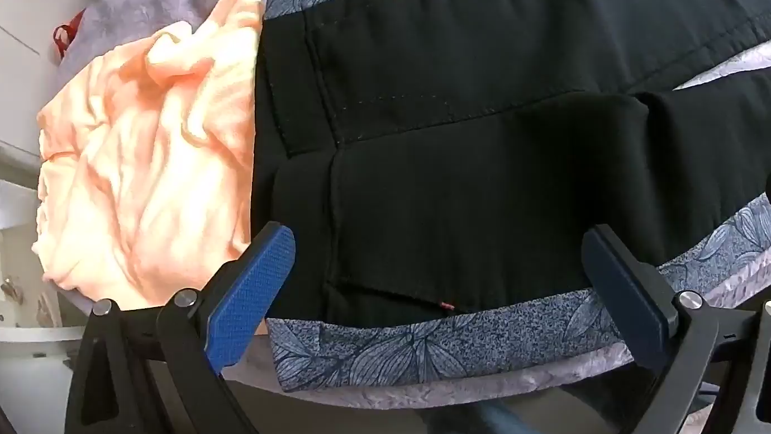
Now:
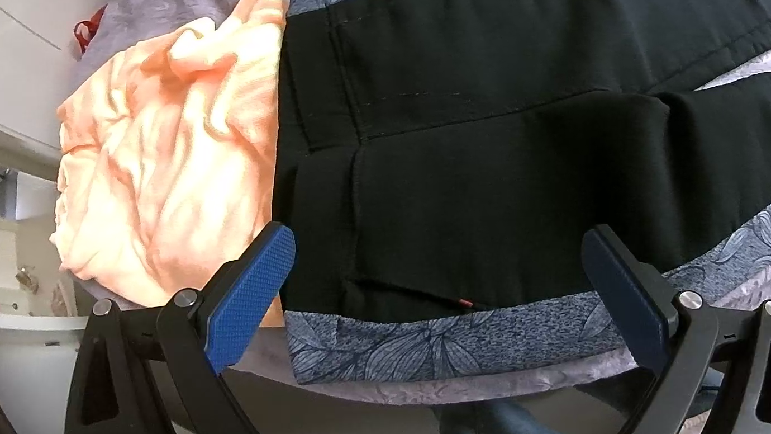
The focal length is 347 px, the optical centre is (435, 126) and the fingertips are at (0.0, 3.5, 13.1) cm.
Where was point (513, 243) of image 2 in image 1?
[494, 245]
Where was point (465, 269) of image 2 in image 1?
[448, 272]
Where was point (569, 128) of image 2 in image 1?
[548, 128]
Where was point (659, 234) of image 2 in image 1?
[642, 233]
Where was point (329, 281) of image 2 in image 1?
[315, 285]
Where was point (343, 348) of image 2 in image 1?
[327, 354]
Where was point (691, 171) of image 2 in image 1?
[672, 169]
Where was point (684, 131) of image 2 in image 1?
[663, 130]
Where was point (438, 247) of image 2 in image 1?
[419, 250]
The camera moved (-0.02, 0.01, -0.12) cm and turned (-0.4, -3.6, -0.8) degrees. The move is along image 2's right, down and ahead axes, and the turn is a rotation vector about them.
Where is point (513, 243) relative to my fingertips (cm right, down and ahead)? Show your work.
Match in image 1: (494, 245)
Lens distortion: small
Without the rotation = (494, 245) rotated by (0.4, 3.6, 0.8) degrees = (515, 245)
Shift in x = 515 - 513 = 2 px, too small to triangulate
Depth by eye ≈ 23.6 cm
Right of the camera ≈ 5.6 cm
Down from the camera ≈ 8.4 cm
From the fingertips = (right, down, depth) - fingertips = (5.6, 8.4, 23.6) - (0.0, 3.5, 13.1) = (5.6, 4.9, 10.5) cm
Between the fingers? no
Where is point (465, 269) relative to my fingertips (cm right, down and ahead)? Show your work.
Match in image 1: (448, 272)
Lens distortion: small
Without the rotation = (448, 272) rotated by (0.4, 3.6, 0.8) degrees = (468, 270)
Shift in x = 468 - 465 = 3 px, too small to triangulate
Depth by eye ≈ 23.3 cm
Right of the camera ≈ 2.2 cm
Down from the camera ≈ 10.2 cm
From the fingertips = (right, down, depth) - fingertips = (2.2, 10.2, 23.3) - (0.0, 3.5, 13.1) = (2.2, 6.7, 10.2) cm
Between the fingers? no
